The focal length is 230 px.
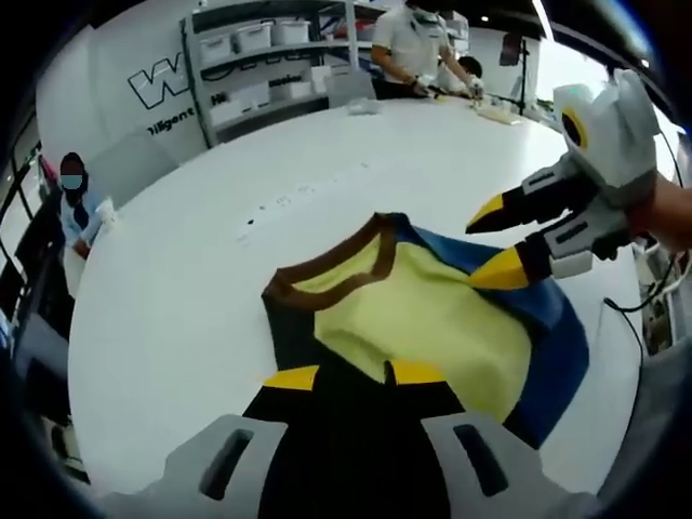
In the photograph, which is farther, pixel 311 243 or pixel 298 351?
pixel 311 243

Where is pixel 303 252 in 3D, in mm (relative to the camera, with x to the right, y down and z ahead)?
(-52, -7, 251)

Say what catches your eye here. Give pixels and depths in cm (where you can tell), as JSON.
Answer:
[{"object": "white round table", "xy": [184, 303], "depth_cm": 21.1}, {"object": "person", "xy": [411, 54]}, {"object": "brown collar", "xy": [324, 265], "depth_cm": 22.2}, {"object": "yellow garment", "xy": [422, 314]}]

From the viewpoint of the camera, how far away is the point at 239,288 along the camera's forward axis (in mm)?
222

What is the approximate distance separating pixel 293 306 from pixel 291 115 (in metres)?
2.54

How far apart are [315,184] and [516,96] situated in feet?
6.98

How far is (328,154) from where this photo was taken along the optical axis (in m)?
0.45

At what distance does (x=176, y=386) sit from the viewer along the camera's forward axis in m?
0.14

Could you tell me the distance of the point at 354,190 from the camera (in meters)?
0.33

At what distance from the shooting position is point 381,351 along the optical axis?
0.14 m

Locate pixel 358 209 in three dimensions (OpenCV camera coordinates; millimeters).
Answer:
(11, -66, 299)

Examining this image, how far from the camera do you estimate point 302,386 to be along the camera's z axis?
7.9cm

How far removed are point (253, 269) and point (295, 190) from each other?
164 millimetres

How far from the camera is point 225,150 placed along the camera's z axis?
598mm

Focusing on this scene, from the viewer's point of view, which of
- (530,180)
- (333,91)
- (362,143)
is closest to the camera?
(530,180)

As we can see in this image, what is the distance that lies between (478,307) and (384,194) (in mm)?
218

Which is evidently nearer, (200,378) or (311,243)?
(200,378)

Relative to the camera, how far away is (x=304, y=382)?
0.267 feet
